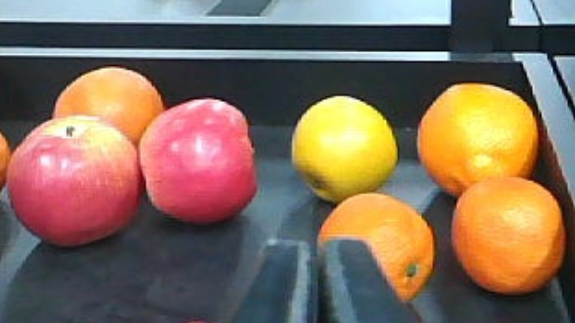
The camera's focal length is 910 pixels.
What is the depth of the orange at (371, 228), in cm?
57.5
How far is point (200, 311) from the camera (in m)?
0.596
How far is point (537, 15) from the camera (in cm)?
93.9
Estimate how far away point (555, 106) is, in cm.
72.9
